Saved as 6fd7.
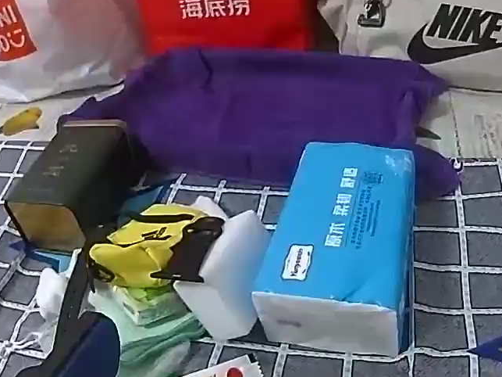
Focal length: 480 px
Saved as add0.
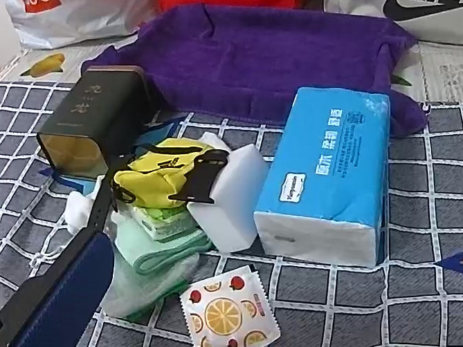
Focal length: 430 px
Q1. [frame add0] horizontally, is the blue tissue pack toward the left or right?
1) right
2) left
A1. 1

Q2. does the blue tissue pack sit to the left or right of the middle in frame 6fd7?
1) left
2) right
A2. 2

